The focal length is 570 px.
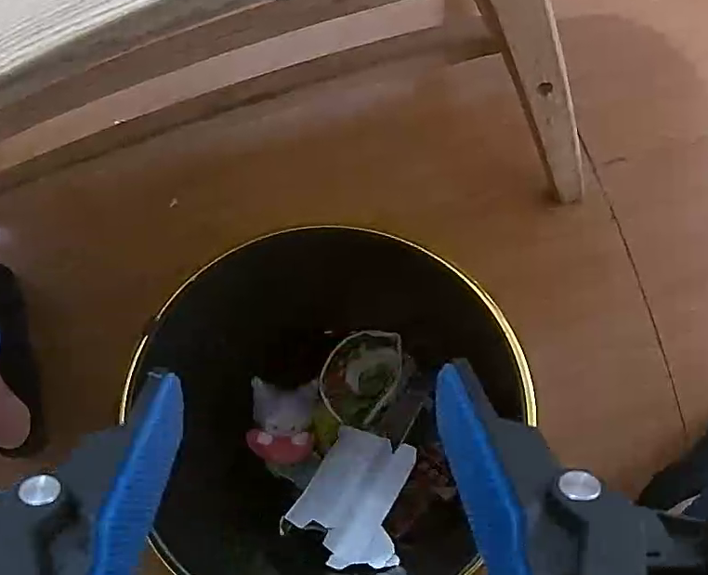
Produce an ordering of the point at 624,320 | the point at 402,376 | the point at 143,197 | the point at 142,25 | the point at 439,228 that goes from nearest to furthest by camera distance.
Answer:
the point at 142,25
the point at 402,376
the point at 624,320
the point at 439,228
the point at 143,197

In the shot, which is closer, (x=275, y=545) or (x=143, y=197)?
(x=275, y=545)

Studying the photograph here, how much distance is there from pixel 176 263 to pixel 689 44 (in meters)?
0.736

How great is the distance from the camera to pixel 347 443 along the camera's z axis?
17.88 inches

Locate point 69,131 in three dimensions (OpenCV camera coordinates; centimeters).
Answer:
(-41.5, -22.4, 73.6)

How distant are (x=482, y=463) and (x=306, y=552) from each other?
1.282 ft

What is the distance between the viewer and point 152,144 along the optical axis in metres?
0.444

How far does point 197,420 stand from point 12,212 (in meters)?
0.533

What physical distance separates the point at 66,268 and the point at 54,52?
0.558 m

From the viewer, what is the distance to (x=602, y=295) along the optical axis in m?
0.552

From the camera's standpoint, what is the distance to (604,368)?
1.735ft

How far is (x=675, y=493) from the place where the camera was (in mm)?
415

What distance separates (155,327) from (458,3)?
61.8cm

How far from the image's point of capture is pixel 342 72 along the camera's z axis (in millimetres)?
424

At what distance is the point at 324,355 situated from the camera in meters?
0.516

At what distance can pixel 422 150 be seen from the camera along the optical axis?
643 millimetres

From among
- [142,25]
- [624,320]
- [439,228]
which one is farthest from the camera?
[439,228]

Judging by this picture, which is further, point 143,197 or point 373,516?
point 143,197

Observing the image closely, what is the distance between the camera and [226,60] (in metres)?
0.736

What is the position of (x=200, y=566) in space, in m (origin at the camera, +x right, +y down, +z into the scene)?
(-0.089, 0.171, 0.308)

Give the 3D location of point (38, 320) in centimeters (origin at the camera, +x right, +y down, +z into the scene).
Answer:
(-40.8, 4.9, 66.1)
